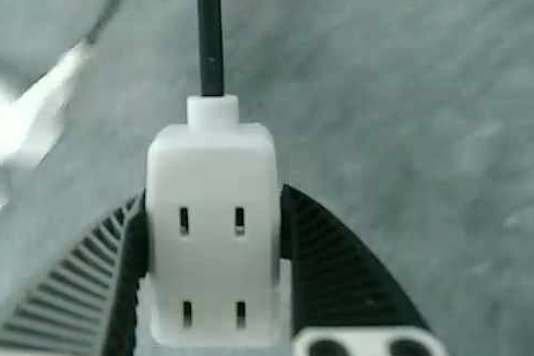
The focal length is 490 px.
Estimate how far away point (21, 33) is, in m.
0.212
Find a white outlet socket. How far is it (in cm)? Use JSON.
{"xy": [212, 227], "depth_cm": 11.6}
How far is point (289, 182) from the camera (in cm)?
19.2
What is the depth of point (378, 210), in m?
0.186
